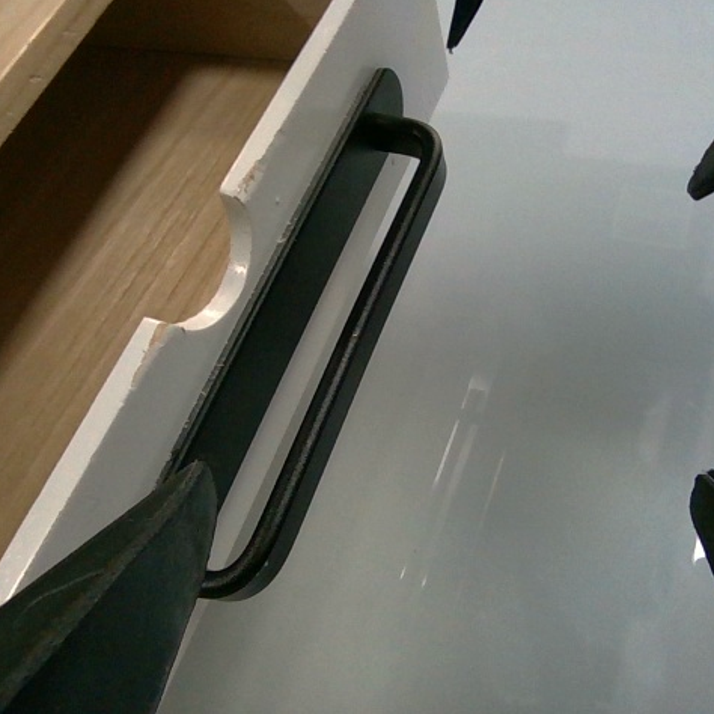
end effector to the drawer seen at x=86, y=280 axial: 16.3 centimetres.
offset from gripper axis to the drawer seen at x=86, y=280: 14.2 centimetres left and 3.0 centimetres down.
